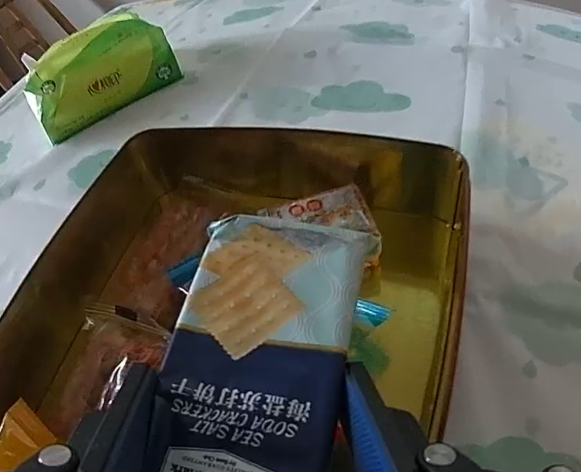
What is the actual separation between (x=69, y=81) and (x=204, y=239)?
23.2cm

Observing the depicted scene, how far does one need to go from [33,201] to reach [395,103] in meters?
0.280

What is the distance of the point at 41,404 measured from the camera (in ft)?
0.581

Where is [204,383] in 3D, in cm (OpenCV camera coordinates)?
(-2.3, 4.0, 11.1)

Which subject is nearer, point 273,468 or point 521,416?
point 273,468

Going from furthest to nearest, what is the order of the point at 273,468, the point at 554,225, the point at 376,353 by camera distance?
the point at 554,225 → the point at 376,353 → the point at 273,468

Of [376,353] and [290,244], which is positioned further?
[376,353]

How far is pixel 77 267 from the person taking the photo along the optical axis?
19.6cm

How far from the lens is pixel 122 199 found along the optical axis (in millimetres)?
221

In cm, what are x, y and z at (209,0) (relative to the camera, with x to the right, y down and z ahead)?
(-10.2, -32.2, 51.6)

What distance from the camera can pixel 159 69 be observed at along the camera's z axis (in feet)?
1.138

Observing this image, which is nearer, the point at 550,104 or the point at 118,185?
the point at 118,185

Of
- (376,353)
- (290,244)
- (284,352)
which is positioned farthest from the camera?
(376,353)

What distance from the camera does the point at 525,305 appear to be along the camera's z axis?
0.177m

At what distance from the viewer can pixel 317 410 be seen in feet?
0.346

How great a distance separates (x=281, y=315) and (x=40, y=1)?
1.716m

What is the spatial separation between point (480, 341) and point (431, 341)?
0.075ft

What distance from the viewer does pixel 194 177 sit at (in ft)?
0.796

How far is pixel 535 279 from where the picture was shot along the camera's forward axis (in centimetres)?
18.4

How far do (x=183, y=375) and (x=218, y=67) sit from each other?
0.321m

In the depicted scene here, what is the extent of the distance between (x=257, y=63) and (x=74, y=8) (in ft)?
5.088

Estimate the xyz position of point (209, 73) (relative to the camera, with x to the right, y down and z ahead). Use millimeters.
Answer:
(-70, -147, 363)

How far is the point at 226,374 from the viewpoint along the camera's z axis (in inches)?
4.44
